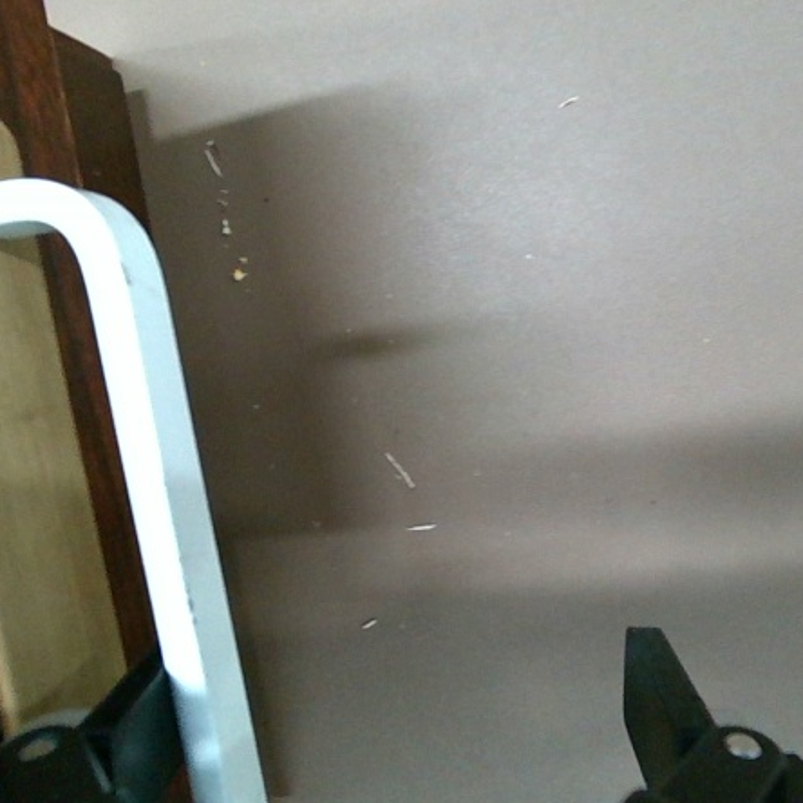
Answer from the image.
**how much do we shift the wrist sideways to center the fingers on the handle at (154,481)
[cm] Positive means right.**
-4.5

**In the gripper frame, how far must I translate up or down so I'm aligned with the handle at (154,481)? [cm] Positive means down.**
-4.7

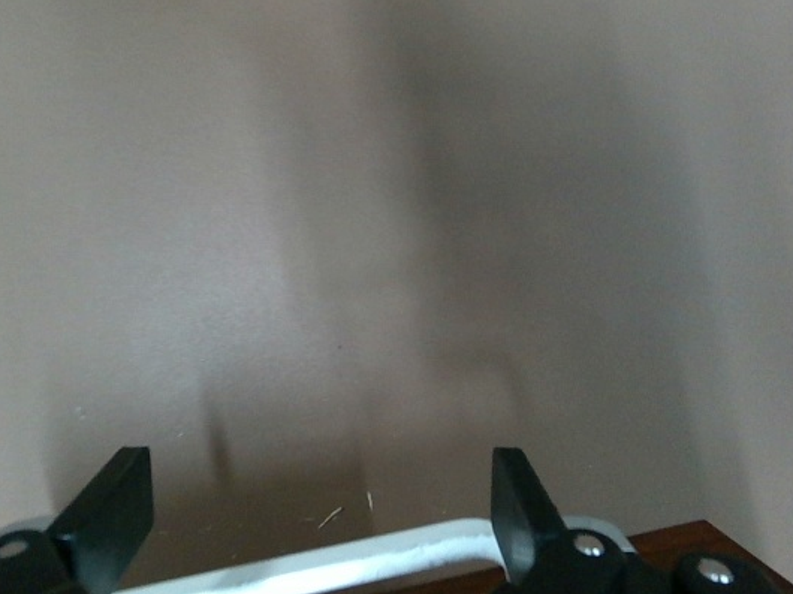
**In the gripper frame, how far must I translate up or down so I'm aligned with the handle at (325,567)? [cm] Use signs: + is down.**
3.9

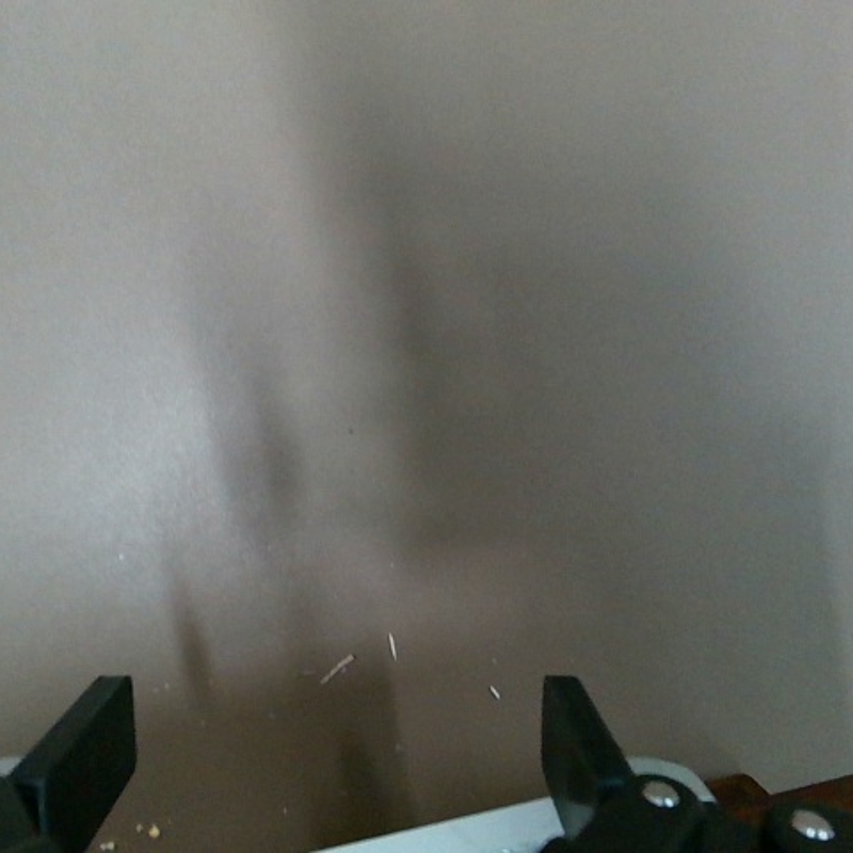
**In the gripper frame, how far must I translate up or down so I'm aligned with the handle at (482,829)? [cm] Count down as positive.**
9.1

